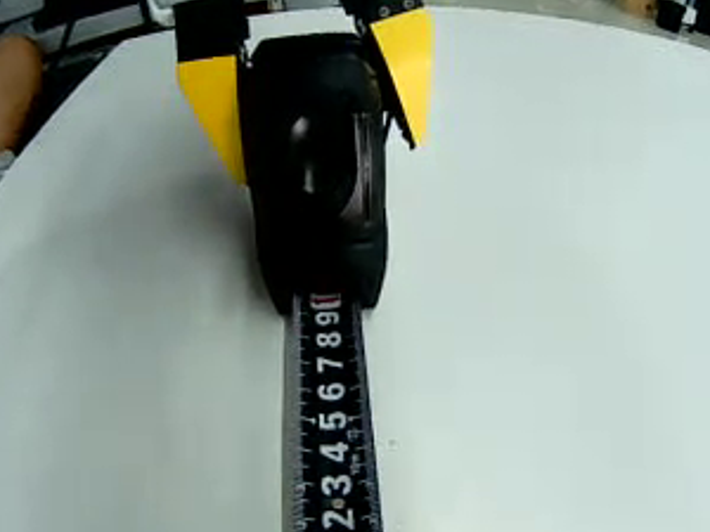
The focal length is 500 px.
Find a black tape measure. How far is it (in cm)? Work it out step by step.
Pixel: (332, 440)
Opposite edges: (286, 452), (373, 447)
Size in the image = sqrt((373 - 286)^2 + (452 - 447)^2) = 87 px
Real size: about 2.4 cm
Distance = focal length * real size / size in the image = 500 * 2.4 / 87 = 13.8 cm
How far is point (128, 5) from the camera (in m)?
0.82
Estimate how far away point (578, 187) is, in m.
0.23
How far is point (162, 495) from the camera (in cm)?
14.3
